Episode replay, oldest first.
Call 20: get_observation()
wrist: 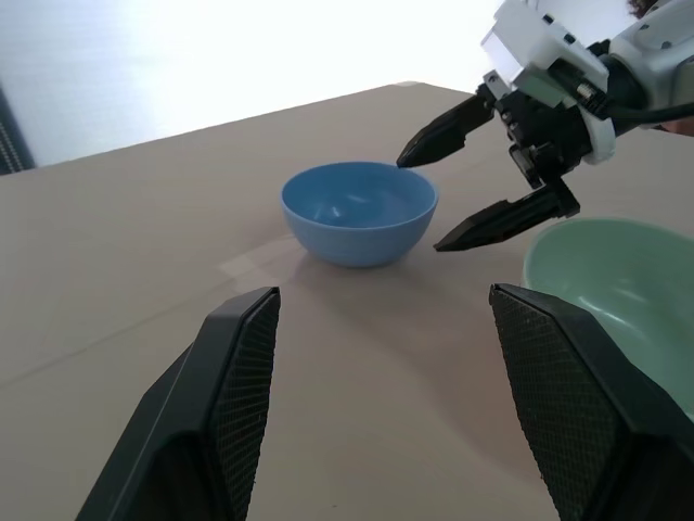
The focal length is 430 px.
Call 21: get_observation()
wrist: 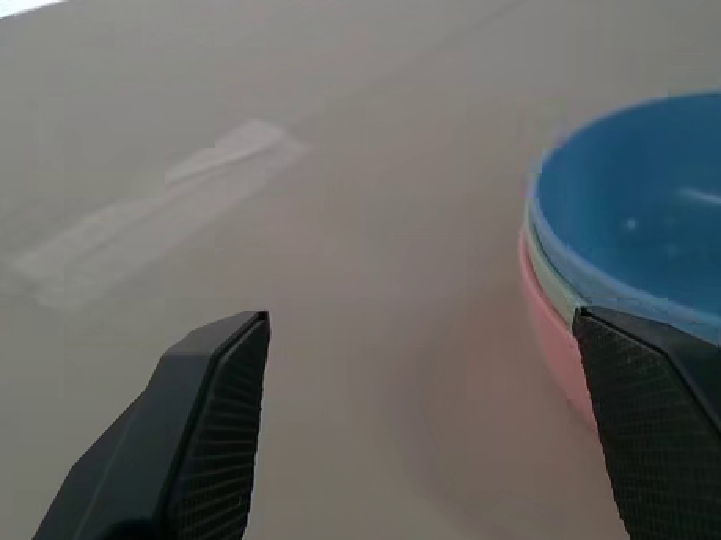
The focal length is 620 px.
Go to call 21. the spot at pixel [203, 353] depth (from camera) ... 8cm
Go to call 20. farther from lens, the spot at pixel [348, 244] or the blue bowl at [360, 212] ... The blue bowl at [360, 212]
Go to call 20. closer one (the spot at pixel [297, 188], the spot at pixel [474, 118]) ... The spot at pixel [474, 118]
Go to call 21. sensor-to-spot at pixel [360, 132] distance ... 39cm
